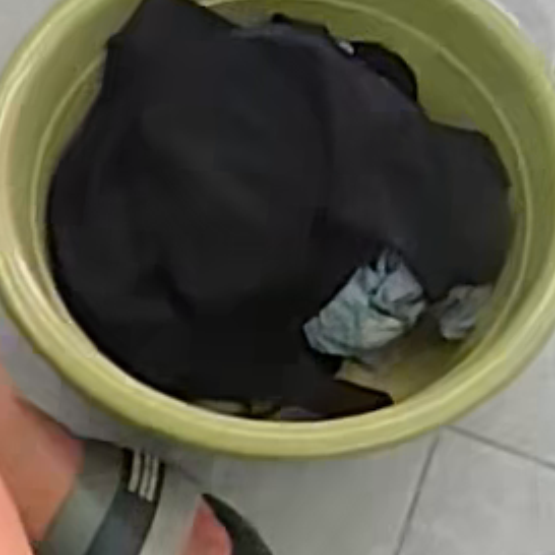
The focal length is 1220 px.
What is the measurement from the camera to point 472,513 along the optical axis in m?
0.823

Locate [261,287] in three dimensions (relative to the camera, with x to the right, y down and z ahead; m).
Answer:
(-0.010, 0.006, 0.792)

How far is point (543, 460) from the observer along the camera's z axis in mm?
836

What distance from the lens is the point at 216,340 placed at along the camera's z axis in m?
0.795

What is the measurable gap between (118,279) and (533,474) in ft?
1.007

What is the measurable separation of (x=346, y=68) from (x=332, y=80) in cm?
2.3

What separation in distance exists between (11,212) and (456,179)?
0.946 feet

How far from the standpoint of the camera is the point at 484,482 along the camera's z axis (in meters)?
0.828

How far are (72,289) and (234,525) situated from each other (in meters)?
0.186

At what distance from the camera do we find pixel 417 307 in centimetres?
81.9

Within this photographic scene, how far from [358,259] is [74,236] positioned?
18.3cm

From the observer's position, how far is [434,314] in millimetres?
829

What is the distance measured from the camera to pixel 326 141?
2.556 feet

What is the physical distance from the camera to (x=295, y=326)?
0.798 m

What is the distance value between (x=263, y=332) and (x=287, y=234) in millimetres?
65

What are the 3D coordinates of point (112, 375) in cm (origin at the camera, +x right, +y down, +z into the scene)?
(-9.3, 5.5, 69.9)

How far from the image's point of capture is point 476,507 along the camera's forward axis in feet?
2.702

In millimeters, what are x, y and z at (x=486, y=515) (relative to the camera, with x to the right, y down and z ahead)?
(139, 157, 822)
